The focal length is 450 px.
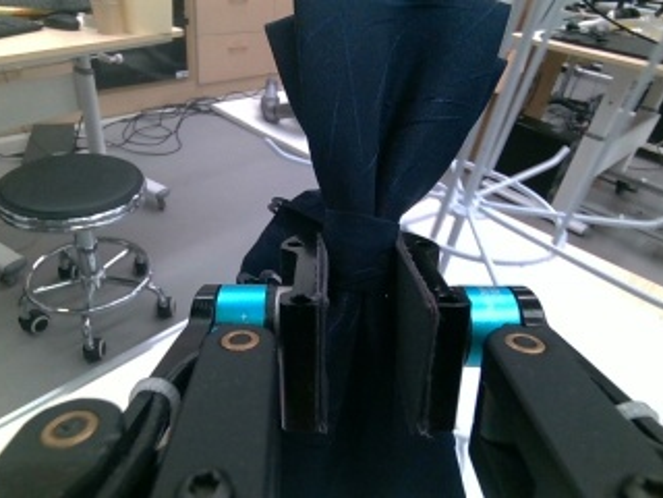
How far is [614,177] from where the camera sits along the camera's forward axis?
234.2 centimetres

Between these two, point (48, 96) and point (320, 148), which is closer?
point (320, 148)

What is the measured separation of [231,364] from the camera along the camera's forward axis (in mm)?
64

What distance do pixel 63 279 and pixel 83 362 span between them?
0.966ft

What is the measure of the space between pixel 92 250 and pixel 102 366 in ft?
0.972

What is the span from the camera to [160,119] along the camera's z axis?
7.846 feet

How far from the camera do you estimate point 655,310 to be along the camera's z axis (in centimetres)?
52.3

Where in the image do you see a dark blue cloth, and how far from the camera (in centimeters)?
(382, 115), 9.2 centimeters

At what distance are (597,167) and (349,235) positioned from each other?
2.075 meters

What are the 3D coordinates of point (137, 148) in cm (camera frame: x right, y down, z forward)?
(-91.5, -47.4, 207.9)

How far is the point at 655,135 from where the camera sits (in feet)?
9.264

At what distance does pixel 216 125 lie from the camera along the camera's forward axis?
2417 mm

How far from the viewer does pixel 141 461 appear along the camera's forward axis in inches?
2.13

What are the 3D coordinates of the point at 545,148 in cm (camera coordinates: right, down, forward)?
(93.6, -44.0, 200.0)

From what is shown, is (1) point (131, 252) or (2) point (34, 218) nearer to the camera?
(2) point (34, 218)

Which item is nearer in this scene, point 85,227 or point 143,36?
point 85,227

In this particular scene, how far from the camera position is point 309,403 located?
81mm
